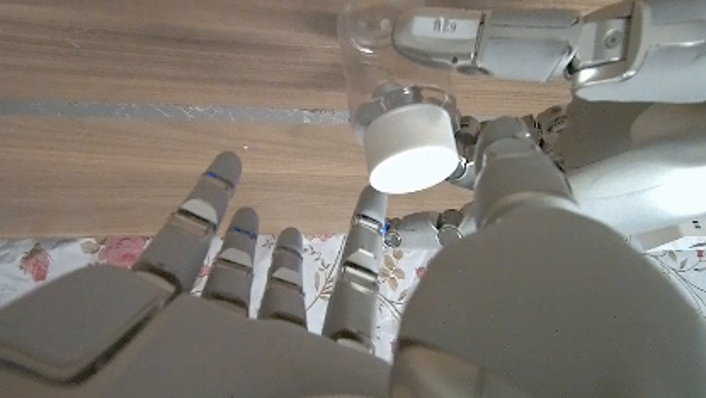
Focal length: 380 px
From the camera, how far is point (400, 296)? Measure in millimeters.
589

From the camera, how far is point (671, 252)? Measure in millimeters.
779

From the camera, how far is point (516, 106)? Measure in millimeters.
373

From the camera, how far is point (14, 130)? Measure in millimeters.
300

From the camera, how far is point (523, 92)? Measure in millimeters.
358

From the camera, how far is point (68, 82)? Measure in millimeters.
269

